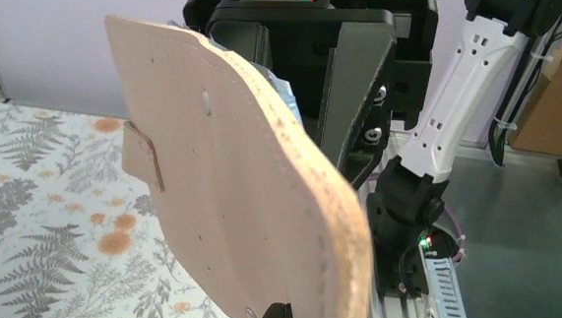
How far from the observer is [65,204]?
0.634 metres

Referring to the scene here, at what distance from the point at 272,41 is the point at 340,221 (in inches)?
4.51

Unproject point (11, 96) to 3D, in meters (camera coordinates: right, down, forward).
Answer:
(-0.542, -0.124, 0.888)

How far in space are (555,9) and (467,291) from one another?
37.3 cm

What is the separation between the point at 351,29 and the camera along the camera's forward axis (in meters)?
0.150

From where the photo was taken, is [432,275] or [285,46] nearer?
[285,46]

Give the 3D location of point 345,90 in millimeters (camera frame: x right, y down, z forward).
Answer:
(21, -23, 140)

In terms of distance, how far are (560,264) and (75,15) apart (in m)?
0.915

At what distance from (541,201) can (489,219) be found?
0.136 m

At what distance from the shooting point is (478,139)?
874 mm

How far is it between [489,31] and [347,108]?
39.3cm

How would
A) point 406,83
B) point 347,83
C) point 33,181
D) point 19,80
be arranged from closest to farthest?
point 347,83, point 406,83, point 33,181, point 19,80

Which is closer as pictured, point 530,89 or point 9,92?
point 530,89

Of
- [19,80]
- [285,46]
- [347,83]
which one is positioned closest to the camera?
[347,83]

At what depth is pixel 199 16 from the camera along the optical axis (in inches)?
6.87

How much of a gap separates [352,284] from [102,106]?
0.911 meters

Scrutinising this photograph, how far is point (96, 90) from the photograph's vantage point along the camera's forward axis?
2.841ft

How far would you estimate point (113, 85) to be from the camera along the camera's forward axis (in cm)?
85.5

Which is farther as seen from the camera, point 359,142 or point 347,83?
point 359,142

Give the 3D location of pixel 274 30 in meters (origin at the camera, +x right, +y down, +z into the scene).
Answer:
(-0.002, -0.048, 0.161)

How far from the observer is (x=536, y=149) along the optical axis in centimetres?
86.3

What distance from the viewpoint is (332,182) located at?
0.221 feet

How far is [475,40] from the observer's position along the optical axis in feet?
1.528
